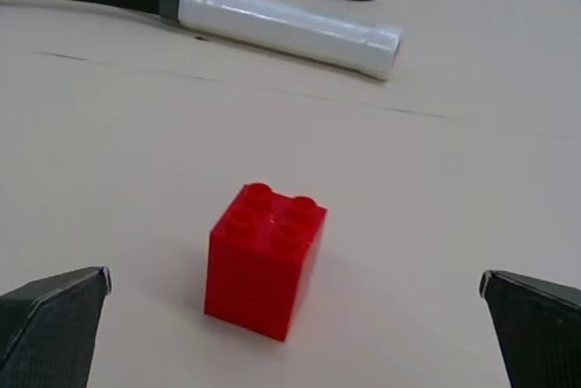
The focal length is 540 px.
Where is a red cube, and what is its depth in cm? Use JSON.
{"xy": [263, 262], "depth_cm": 15.7}
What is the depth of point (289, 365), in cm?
16.1
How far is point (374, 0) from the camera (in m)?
0.510
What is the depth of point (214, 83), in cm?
31.7
